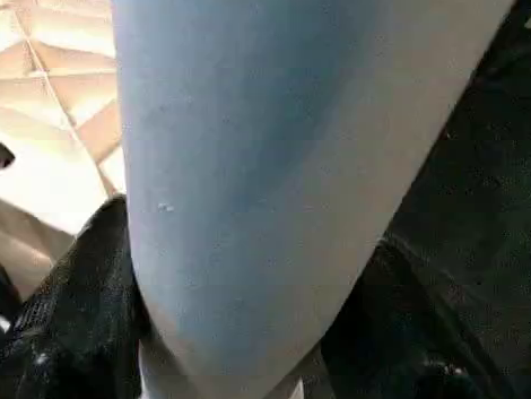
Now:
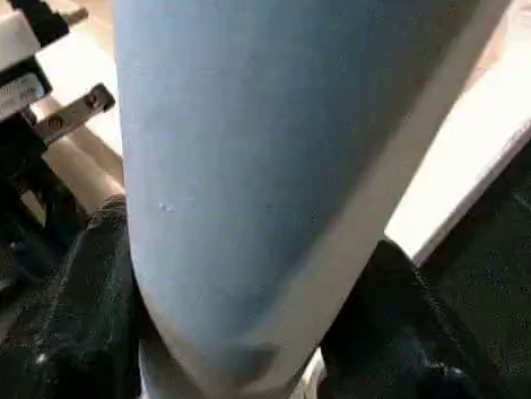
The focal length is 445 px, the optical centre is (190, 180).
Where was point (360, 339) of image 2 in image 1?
on the gripper
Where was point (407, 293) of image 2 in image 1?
on the gripper
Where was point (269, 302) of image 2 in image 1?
on the gripper
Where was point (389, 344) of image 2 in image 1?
on the gripper
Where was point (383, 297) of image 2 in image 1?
on the gripper
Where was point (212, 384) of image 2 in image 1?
on the gripper
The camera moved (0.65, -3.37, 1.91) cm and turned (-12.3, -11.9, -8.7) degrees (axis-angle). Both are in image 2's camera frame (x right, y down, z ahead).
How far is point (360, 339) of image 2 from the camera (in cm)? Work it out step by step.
In image 1: it moves with the camera, so can't triangulate
Depth ≈ 7.3 cm
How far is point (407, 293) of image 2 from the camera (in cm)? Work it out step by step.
In image 1: it moves with the camera, so can't triangulate
Depth ≈ 6.9 cm
